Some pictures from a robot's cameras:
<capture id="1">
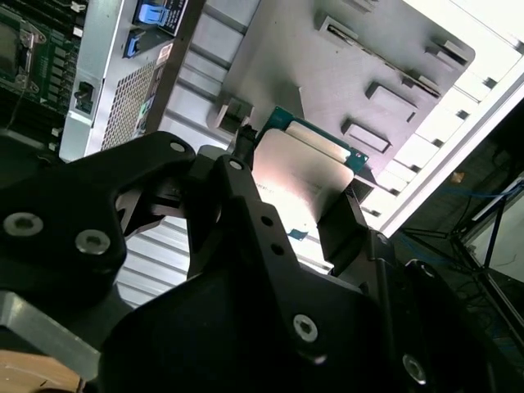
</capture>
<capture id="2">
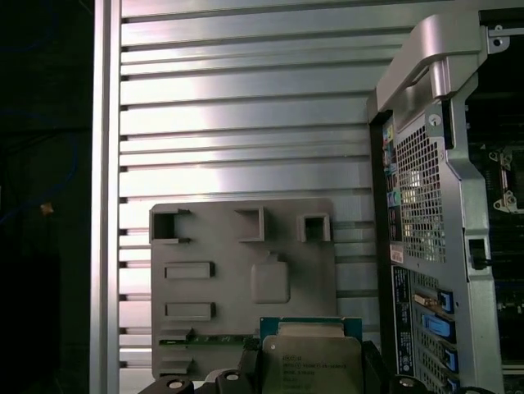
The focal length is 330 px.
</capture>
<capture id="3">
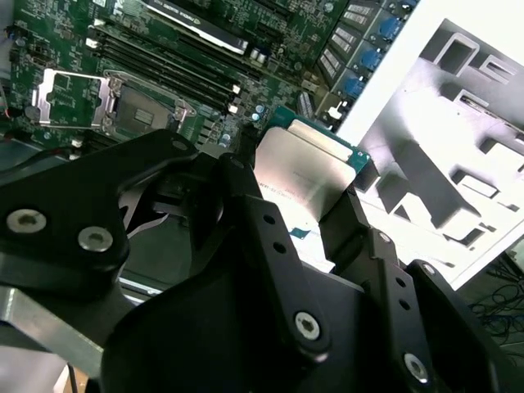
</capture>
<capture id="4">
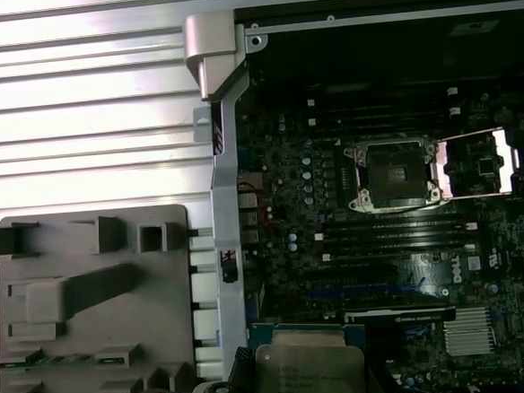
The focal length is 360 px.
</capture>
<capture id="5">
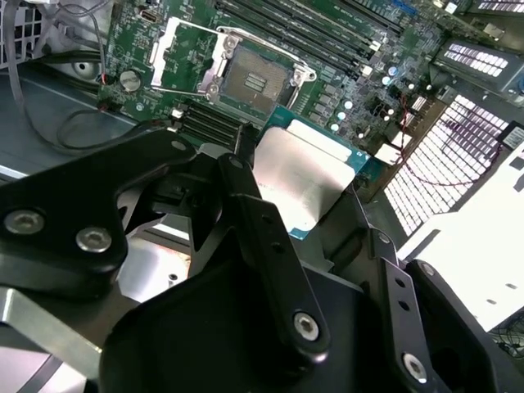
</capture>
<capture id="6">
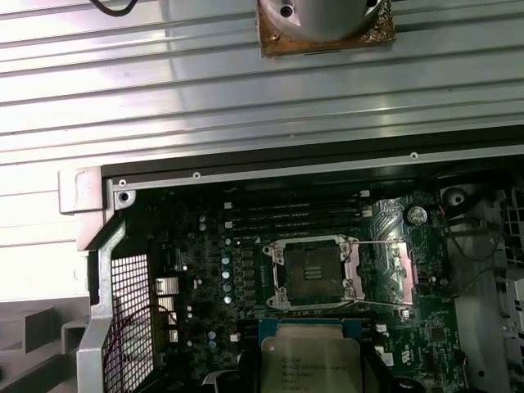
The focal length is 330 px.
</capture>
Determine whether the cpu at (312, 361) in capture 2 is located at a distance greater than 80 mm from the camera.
yes
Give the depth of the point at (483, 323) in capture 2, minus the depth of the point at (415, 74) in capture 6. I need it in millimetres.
-168 mm
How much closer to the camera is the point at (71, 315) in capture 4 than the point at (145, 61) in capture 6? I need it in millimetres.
137 mm
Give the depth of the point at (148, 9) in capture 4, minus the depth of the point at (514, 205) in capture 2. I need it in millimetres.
61 mm
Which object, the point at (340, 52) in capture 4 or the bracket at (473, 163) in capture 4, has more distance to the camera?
the bracket at (473, 163) in capture 4
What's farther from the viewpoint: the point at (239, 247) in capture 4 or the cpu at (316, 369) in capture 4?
the point at (239, 247) in capture 4
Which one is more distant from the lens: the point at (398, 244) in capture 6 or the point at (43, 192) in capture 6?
the point at (43, 192) in capture 6
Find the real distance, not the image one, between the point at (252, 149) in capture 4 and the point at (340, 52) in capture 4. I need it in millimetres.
136 mm
